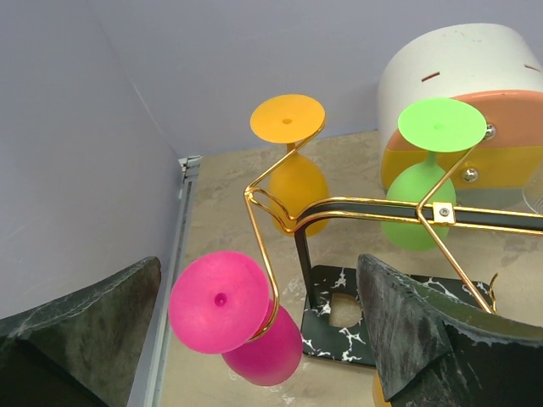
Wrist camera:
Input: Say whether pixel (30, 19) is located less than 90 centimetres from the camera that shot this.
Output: Yes
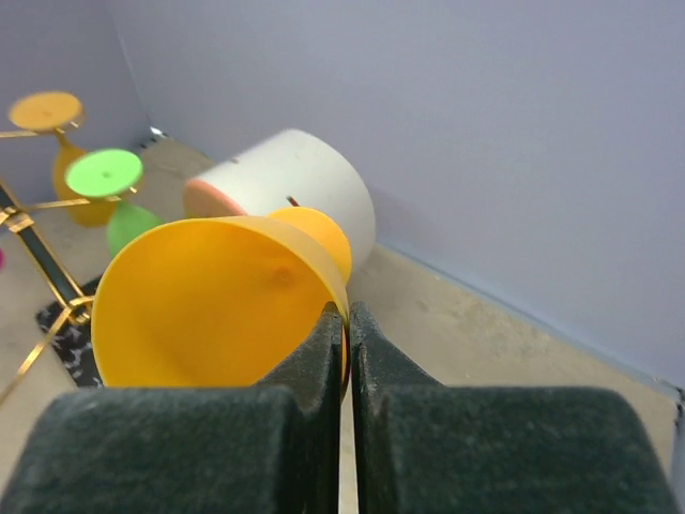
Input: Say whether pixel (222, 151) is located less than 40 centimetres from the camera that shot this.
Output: No
